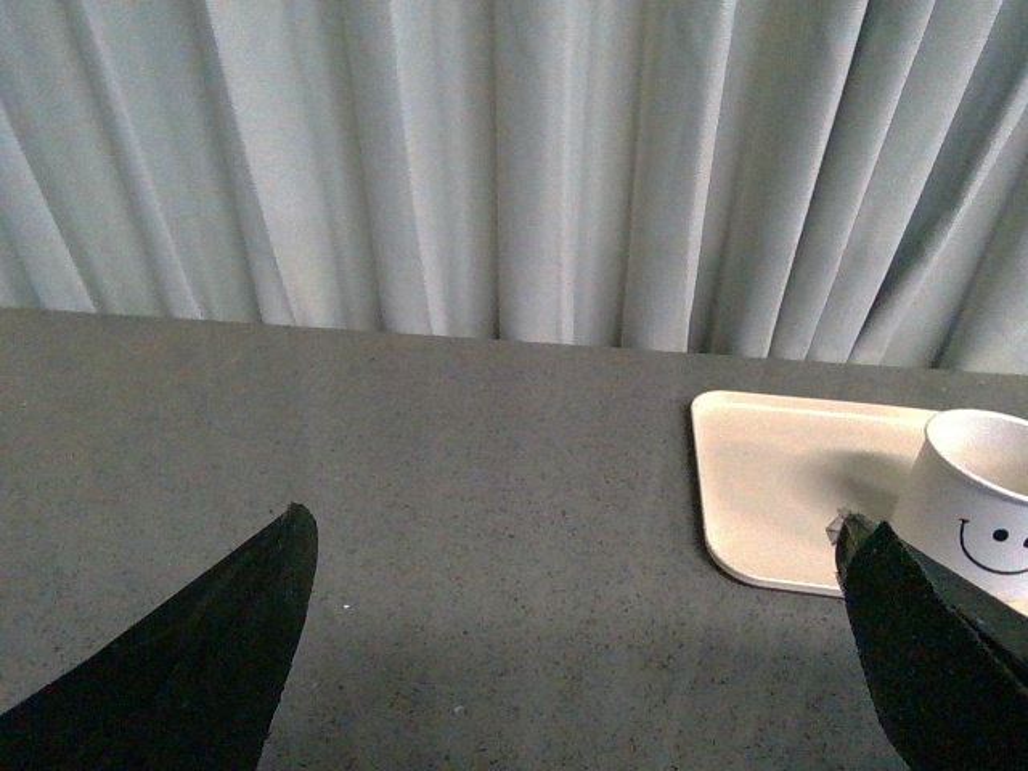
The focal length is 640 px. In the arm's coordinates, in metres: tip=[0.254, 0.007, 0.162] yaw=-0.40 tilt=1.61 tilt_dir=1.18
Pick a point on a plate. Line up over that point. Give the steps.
Plate: at (786, 484)
Where the gripper would land: below the picture
Error right in the picture ≈ 0.205 m
Error up in the picture ≈ 0.321 m
Picture right, in the arm's axes = (cos(yaw), sin(yaw)) = (cos(-0.40), sin(-0.40)) = (0.921, -0.389)
Picture up, in the arm's axes = (-sin(yaw), cos(yaw)) = (0.389, 0.921)
Move = error right · picture right + error up · picture up = 0.205 · (0.921, -0.389) + 0.321 · (0.389, 0.921) = (0.314, 0.216) m
Target = tip + move = (0.254, 0.007) + (0.314, 0.216) = (0.568, 0.223) m
Length of the move = √(0.314² + 0.216²) = 0.381 m
Lined up before the move (within 0.02 m)? 0.381 ≥ 0.02, so no
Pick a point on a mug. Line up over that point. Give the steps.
Mug: at (980, 506)
Where the gripper would land: below the picture
Error right in the picture ≈ 0.258 m
Error up in the picture ≈ 0.208 m
Picture right, in the arm's axes = (cos(yaw), sin(yaw)) = (cos(-0.40), sin(-0.40)) = (0.921, -0.389)
Picture up, in the arm's axes = (-sin(yaw), cos(yaw)) = (0.389, 0.921)
Move = error right · picture right + error up · picture up = 0.258 · (0.921, -0.389) + 0.208 · (0.389, 0.921) = (0.319, 0.091) m
Target = tip + move = (0.254, 0.007) + (0.319, 0.091) = (0.573, 0.098) m
Length of the move = √(0.319² + 0.091²) = 0.332 m
Lined up before the move (within 0.02 m)? 0.332 ≥ 0.02, so no
